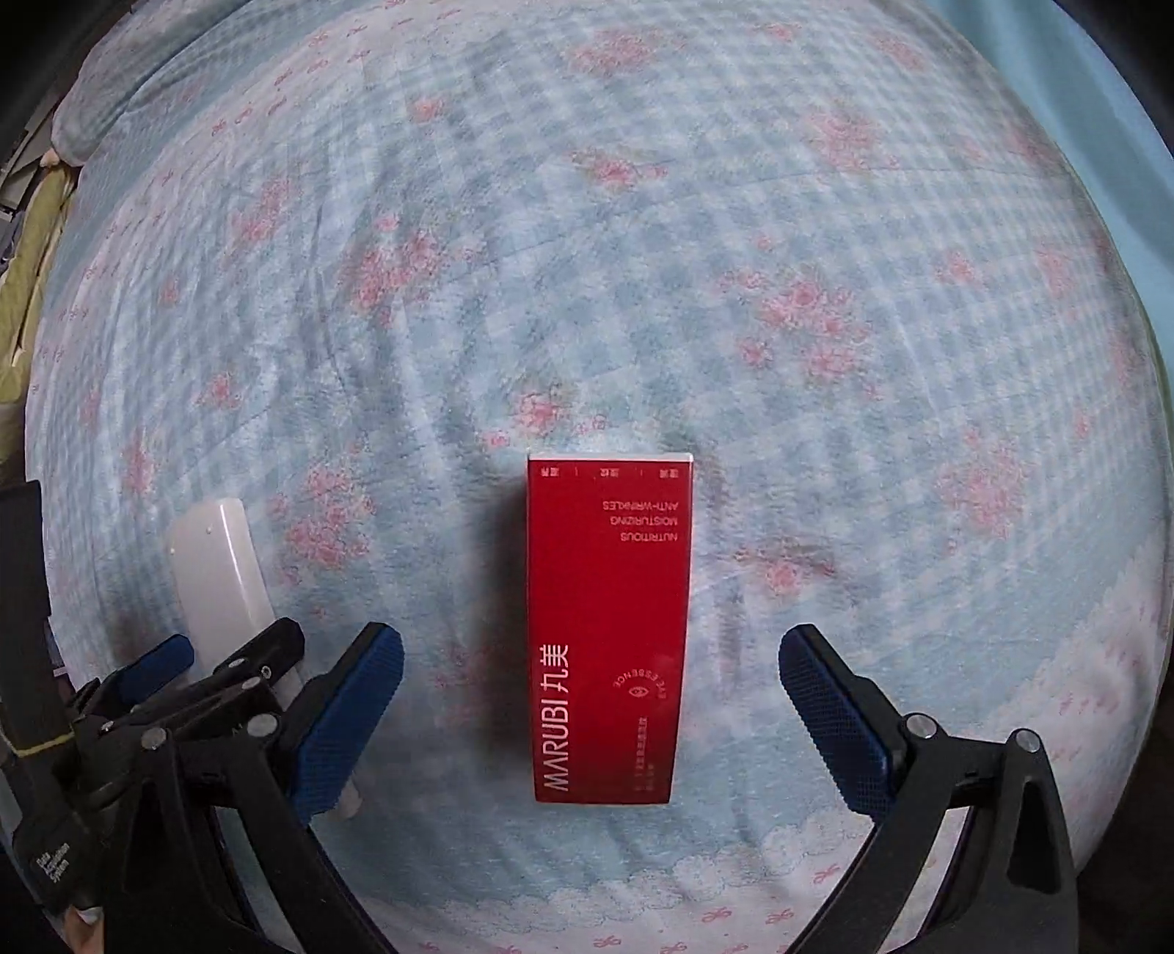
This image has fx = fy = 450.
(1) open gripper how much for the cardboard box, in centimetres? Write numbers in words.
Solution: four centimetres
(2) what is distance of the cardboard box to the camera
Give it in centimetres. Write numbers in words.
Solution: eleven centimetres
